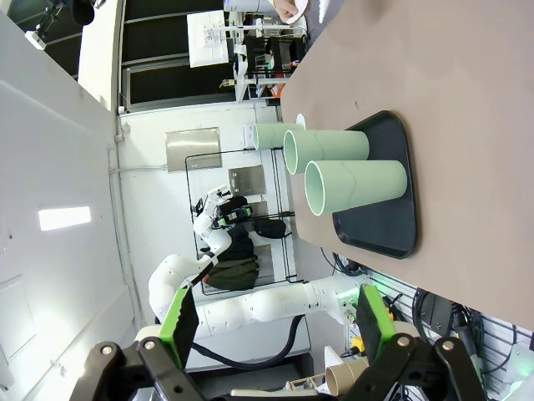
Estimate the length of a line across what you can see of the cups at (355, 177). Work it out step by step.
Physical span ≈ 7.4 cm
Opposite edges: (355, 160), (355, 207)
Span in the image = 207 − 160 = 47 px
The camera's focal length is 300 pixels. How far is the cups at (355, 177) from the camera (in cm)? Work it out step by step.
Depth = focal length × physical span / span in the image = 300 × 7.4 / 47 = 47.2 cm
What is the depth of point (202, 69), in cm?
414.2
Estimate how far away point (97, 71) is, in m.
3.378
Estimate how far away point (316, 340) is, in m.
4.164
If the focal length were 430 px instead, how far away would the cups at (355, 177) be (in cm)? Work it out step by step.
Depth = focal length × physical span / span in the image = 430 × 7.4 / 47 = 67.7 cm
